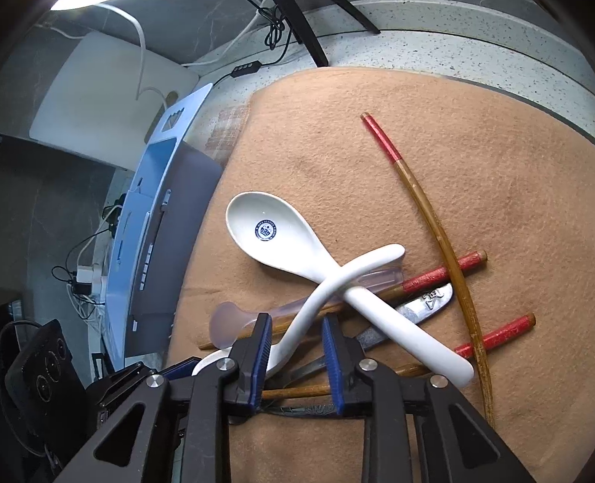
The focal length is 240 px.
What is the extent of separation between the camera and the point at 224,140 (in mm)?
278

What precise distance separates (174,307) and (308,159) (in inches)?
8.38

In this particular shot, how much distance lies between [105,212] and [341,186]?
70.8cm

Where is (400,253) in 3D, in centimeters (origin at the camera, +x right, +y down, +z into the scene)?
(4.7, 0.5, 10.0)

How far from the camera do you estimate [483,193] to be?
3.63 inches

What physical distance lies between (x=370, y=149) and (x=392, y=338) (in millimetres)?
108

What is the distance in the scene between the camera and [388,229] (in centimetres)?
12.0

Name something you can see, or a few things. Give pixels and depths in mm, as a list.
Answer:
- metal handle (428, 303): 100 mm

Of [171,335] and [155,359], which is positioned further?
[155,359]

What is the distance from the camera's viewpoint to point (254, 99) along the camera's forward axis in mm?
229

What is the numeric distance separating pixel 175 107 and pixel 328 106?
220mm

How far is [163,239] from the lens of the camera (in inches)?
7.91

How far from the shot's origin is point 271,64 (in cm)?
28.0

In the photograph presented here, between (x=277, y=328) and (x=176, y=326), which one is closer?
(x=277, y=328)

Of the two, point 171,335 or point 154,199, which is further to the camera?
point 171,335

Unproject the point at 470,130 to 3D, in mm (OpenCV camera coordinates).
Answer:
(101, -68, 98)

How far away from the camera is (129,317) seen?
7.38 inches

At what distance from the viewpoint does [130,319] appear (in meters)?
0.189
